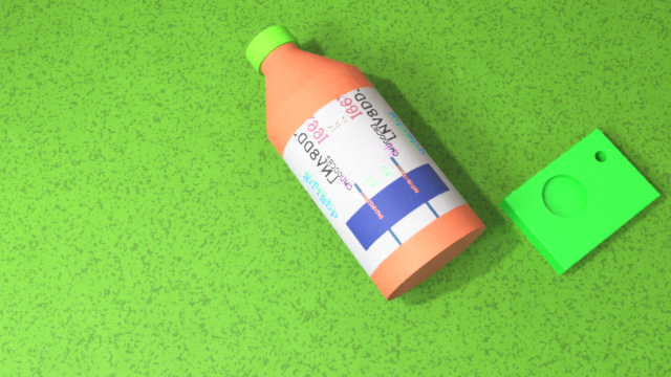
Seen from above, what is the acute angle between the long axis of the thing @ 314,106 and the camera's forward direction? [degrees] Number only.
36
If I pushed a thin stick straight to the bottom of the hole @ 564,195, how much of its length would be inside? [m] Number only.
0.005
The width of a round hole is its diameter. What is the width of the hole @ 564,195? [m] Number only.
0.027
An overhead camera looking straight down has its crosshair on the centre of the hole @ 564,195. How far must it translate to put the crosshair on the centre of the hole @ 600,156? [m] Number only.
0.035
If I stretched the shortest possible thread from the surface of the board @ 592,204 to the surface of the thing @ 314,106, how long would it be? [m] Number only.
0.031
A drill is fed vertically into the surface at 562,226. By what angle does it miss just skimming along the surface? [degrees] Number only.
90
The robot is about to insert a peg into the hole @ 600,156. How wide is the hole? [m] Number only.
0.007
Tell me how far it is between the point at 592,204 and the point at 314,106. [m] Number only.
0.175
